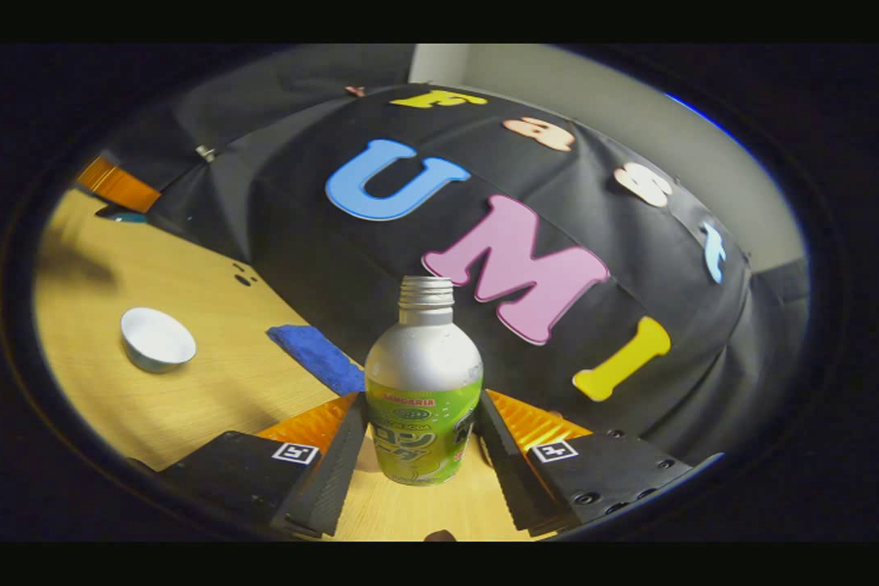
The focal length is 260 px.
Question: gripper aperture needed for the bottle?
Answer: 2in.

